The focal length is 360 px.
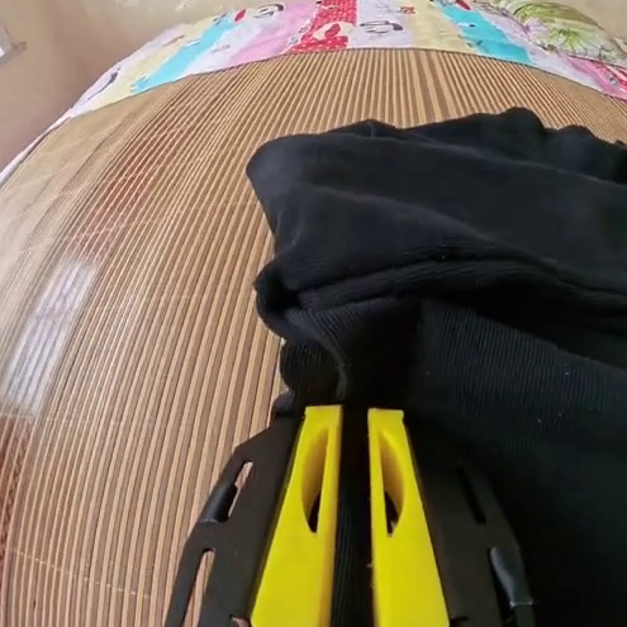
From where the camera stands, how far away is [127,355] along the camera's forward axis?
0.772 feet

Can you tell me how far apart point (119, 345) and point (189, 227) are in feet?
0.383

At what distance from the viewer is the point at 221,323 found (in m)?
0.235

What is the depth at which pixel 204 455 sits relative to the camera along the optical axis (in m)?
0.183

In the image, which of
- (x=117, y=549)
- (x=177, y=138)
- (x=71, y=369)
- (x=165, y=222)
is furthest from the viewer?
(x=177, y=138)

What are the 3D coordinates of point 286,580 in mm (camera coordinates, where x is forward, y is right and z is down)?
(58, -7, 53)

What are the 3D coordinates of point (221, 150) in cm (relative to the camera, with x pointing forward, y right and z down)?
(38.0, -10.2, -18.3)

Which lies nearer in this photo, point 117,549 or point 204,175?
point 117,549

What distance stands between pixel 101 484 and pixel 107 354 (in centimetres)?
9.5

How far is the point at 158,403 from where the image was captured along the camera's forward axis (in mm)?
208

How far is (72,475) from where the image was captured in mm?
189

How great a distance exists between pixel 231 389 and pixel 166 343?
6.4cm

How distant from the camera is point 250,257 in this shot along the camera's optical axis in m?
0.266

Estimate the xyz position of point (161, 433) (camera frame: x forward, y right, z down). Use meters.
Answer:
(0.195, -0.092, 0.066)

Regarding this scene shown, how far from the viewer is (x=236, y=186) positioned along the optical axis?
0.329 m

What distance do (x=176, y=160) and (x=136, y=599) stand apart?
41.8 cm

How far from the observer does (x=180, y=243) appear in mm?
293

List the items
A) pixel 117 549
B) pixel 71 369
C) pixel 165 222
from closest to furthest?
pixel 117 549
pixel 71 369
pixel 165 222

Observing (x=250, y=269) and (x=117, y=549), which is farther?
(x=250, y=269)

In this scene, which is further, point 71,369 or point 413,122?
point 413,122

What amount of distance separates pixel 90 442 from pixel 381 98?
460 millimetres

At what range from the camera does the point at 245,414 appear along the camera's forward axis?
7.58 inches

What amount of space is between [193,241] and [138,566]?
239 mm
